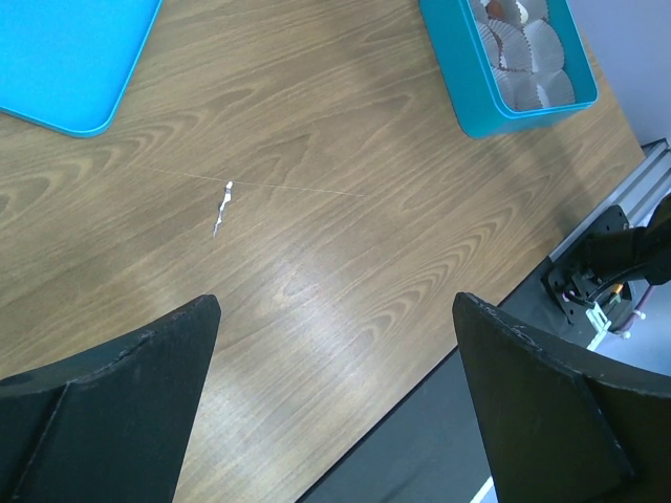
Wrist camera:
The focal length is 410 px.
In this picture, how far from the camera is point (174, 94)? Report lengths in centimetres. ~33.4 cm.
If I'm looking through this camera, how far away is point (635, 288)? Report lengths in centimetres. ~55.5 cm.
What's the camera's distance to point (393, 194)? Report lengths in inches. ~16.3 in.
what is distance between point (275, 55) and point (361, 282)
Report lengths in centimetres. ~22.7 cm.
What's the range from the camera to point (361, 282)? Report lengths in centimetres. ~38.1 cm.
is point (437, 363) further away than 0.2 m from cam Yep.
